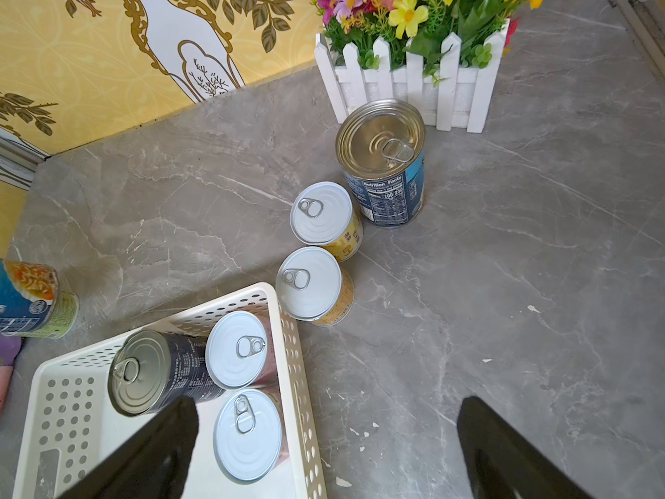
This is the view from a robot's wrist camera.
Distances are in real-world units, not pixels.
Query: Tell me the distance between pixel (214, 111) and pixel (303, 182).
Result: 0.26 meters
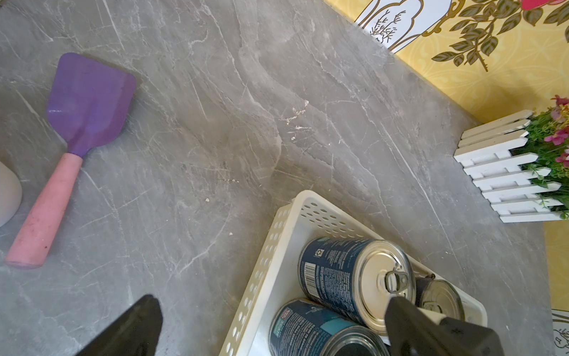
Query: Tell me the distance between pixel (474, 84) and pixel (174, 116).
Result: 0.67 meters
